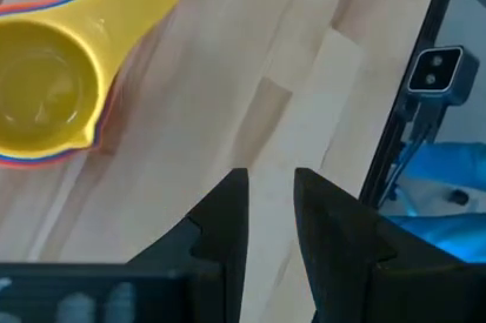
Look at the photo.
How much farther forward along the gripper's pointing direction is the yellow cup than the fingertips, in m? Answer: 0.12 meters
Looking at the gripper, is the yellow cup off to its left or its right? Answer: left
